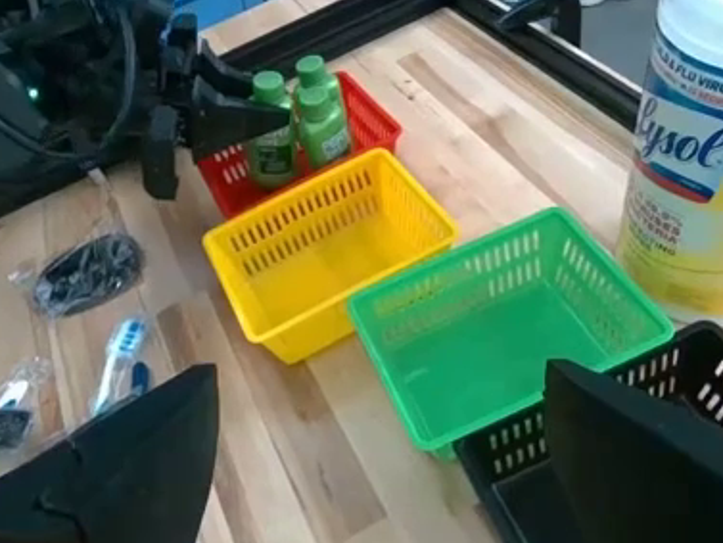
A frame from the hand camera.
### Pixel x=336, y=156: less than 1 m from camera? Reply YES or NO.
YES

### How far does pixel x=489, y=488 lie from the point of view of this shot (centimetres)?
31.6 cm

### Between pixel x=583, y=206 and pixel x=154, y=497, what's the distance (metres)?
0.453 m

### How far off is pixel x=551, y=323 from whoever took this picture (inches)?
16.3 in

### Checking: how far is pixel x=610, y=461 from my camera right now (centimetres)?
8.6 cm

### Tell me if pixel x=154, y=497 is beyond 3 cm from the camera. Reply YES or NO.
YES

